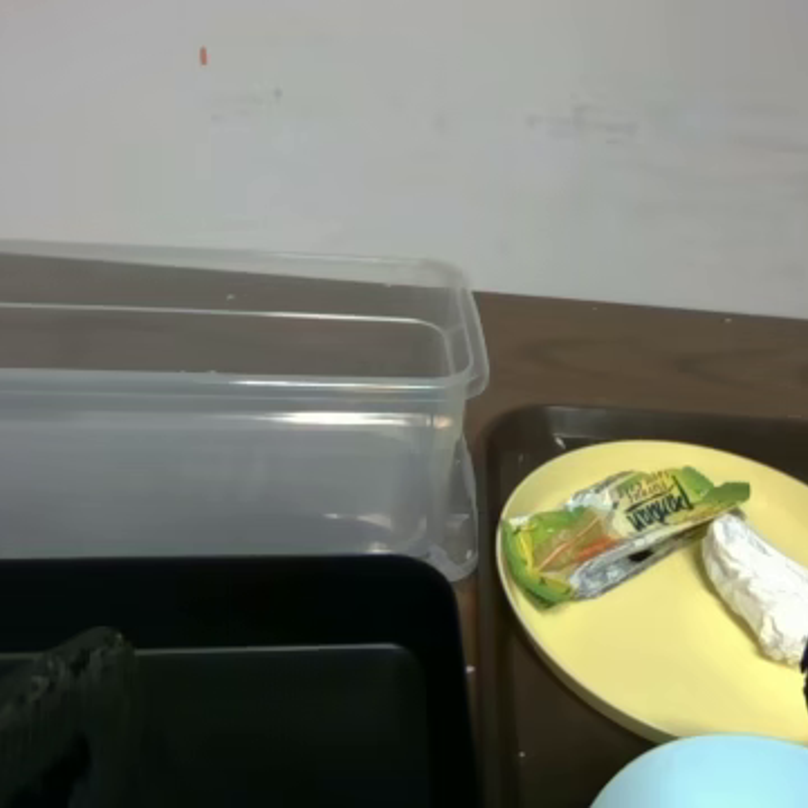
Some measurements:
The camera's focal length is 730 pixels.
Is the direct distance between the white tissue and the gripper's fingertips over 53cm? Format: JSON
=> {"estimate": false}
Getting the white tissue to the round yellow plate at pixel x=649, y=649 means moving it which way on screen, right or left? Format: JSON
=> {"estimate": "left"}
